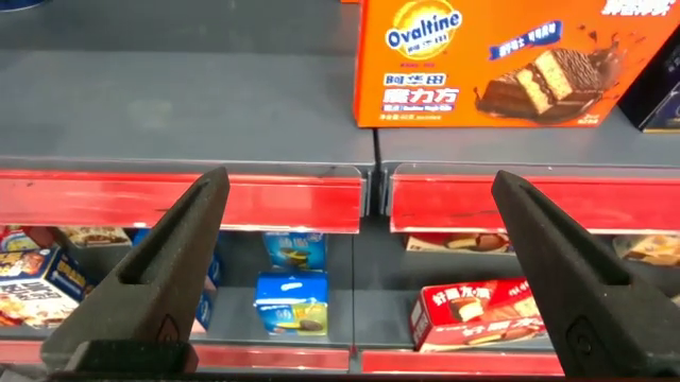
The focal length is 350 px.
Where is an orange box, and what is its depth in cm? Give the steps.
Pixel: (499, 64)
Endpoints: (357, 63), (648, 63)
Size in pixels = 648 - 357 = 291 px
Physical size ~ 18.1 cm
Distance from the camera = focal length * physical size / size in pixels = 350 * 18.1 / 291 = 21.8 cm
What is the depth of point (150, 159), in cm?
24.2
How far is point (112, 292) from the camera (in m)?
0.073
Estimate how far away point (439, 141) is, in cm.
24.8
